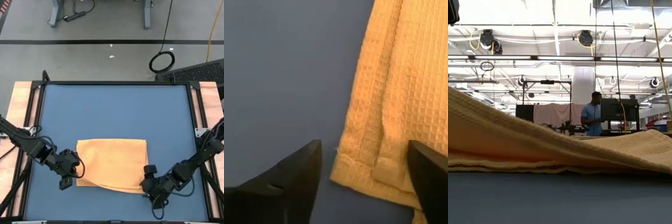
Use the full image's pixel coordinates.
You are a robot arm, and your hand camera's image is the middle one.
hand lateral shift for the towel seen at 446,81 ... Right: 4.5 cm.
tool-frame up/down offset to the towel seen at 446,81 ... Up: 3.3 cm.
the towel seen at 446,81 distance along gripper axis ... 1.6 cm.
